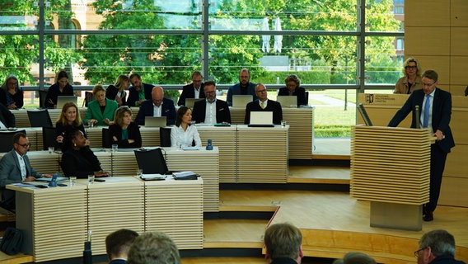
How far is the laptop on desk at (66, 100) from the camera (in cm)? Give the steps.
Edge pixels: (57, 102), (77, 102)
True size ≈ 30.3 cm
Apparent size = 77 − 57 = 20 px
Focal length ≈ 800 px
Distance from the camera = focal length × true size / apparent size = 800 × 30.3 / 20 = 1212.0 cm
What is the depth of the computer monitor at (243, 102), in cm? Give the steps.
Edge pixels: (232, 99), (253, 99)
True size ≈ 32.7 cm
Apparent size = 253 − 232 = 21 px
Distance from the camera = focal length × true size / apparent size = 800 × 32.7 / 21 = 1245.7 cm
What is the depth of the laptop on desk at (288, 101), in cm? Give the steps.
Edge pixels: (276, 100), (297, 100)
True size ≈ 30.8 cm
Apparent size = 297 − 276 = 21 px
Distance from the camera = focal length × true size / apparent size = 800 × 30.8 / 21 = 1173.3 cm
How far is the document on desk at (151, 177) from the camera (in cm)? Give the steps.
Edge pixels: (139, 177), (166, 177)
True size ≈ 29.0 cm
Apparent size = 166 − 139 = 27 px
Distance from the camera = focal length × true size / apparent size = 800 × 29.0 / 27 = 859.3 cm
